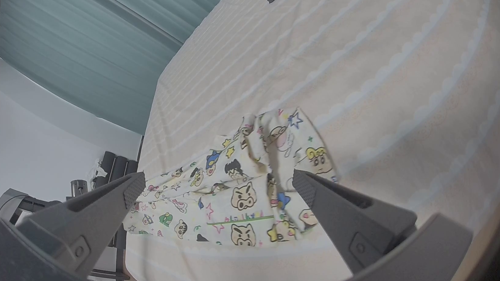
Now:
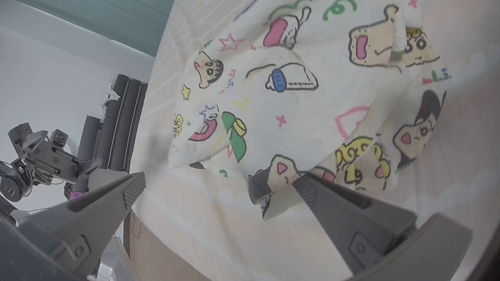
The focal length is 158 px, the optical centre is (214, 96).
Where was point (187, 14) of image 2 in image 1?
[163, 119]
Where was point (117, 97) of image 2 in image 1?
[104, 174]
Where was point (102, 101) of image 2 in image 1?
[90, 177]
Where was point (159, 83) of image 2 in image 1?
[145, 174]
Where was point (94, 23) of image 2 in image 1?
[84, 101]
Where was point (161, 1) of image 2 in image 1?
[144, 86]
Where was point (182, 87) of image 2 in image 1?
[160, 192]
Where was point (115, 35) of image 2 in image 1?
[102, 113]
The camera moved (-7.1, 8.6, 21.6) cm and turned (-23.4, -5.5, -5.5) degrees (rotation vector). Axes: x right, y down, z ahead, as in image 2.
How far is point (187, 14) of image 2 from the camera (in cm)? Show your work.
Same point in image 1: (163, 119)
Lens distortion: too large to triangulate
Depth ≈ 54.9 cm
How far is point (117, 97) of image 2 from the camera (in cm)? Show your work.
Same point in image 1: (104, 174)
Lens distortion: too large to triangulate
Depth ≈ 174.9 cm
